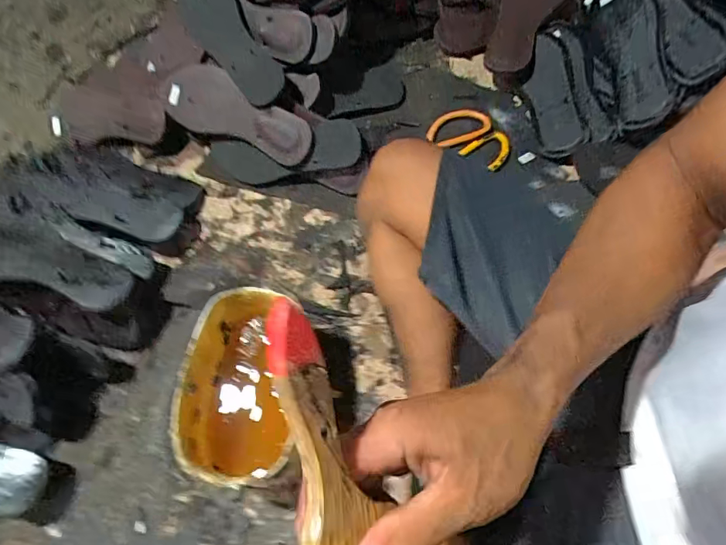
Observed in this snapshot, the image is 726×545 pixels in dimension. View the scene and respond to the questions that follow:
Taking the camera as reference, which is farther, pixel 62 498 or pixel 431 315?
pixel 62 498

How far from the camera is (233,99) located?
0.66m

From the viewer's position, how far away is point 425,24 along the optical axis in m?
0.77

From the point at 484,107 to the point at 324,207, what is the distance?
0.946 ft

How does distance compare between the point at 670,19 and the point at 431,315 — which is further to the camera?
the point at 670,19

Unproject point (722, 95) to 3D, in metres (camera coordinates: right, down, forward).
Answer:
(0.229, -0.112, 0.301)

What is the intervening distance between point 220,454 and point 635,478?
0.40 m

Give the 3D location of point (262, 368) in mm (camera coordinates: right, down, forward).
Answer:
(-119, 113, 562)

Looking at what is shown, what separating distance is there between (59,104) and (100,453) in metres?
0.63

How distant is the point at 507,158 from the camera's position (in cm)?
66.9

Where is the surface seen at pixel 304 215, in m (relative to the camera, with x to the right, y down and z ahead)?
(-0.085, -0.082, 0.683)

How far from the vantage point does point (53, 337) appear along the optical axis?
0.58 meters

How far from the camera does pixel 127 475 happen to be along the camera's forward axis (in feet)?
1.81

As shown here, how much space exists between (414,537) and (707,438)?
19.0 cm

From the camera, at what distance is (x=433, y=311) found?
0.48 meters

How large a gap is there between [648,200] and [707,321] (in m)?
0.09

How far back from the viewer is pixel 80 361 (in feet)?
1.96

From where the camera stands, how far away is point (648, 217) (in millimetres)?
310

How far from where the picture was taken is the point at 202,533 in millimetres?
523

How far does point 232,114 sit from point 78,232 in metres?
0.26

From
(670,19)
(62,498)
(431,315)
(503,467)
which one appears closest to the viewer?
(503,467)

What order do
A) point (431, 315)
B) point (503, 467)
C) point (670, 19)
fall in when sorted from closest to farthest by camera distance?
point (503, 467)
point (431, 315)
point (670, 19)

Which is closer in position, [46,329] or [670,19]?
[46,329]
